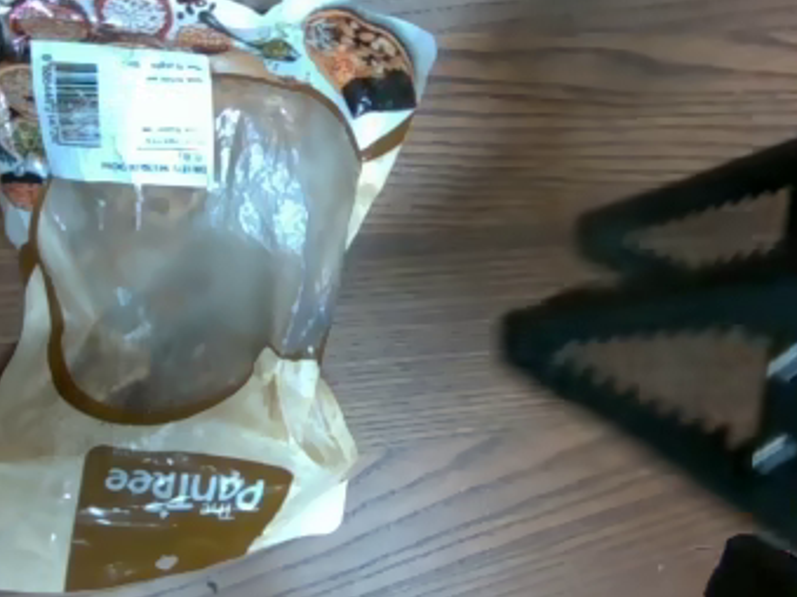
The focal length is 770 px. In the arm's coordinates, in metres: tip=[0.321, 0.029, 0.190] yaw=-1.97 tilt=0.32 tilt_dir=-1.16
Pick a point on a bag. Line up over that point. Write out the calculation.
Bag: at (175, 344)
Spot straight below the gripper: (231, 295)
Gap right in the picture ≈ -0.018 m
Gap up in the picture ≈ -0.017 m
Picture right, in the arm's axes = (cos(yaw), sin(yaw)) = (cos(-1.97), sin(-1.97)) = (-0.389, -0.921)
Picture up, in the arm's axes = (-sin(yaw), cos(yaw)) = (0.921, -0.389)
Move = gap right × picture right + gap up × picture up = -0.018 × (-0.389, -0.921) + (-0.017) × (0.921, -0.389) = (-0.009, 0.023) m
Goal = tip + move = (0.321, 0.029) + (-0.009, 0.023) = (0.312, 0.052) m
Distance to move = √((-0.009)² + 0.023²) = 0.025 m
Lined up to begin with (within 0.02 m)? 0.025 ≥ 0.02, so no
